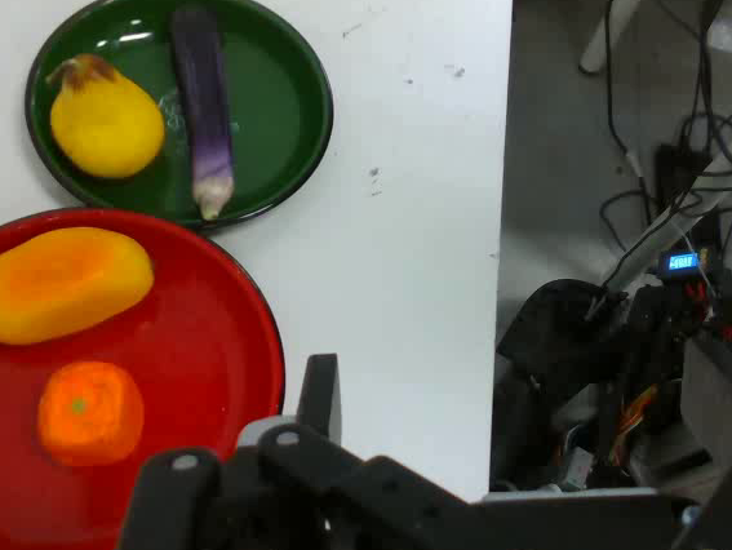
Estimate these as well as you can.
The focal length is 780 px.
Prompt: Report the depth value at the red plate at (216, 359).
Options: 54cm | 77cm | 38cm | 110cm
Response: 54cm

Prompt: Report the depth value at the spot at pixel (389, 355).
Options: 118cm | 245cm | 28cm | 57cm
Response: 57cm

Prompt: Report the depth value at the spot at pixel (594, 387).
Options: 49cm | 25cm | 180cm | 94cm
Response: 94cm

